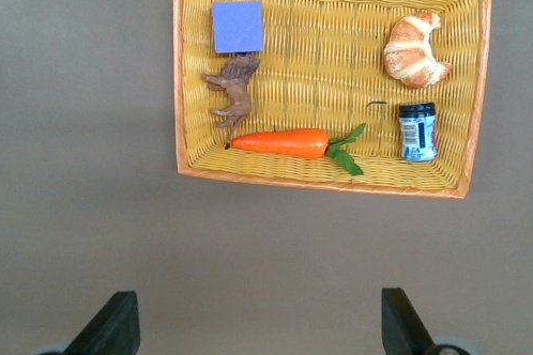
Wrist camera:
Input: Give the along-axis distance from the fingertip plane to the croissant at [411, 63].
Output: ~15.3in
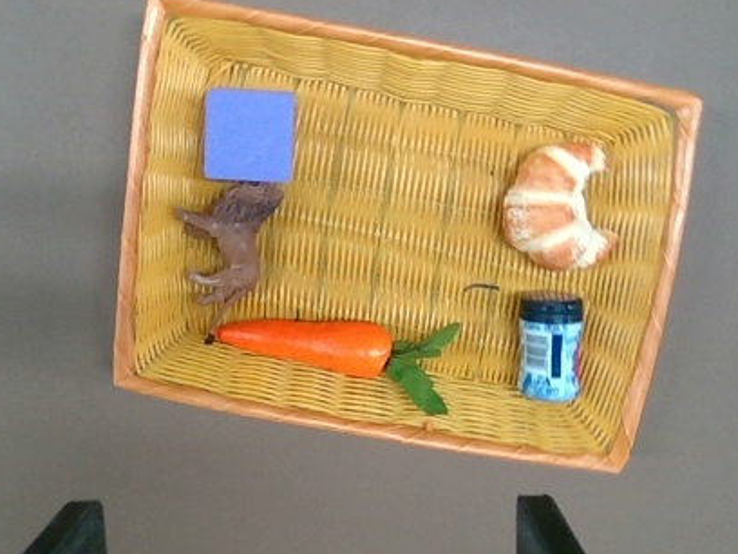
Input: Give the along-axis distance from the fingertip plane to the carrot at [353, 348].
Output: ~14.6in
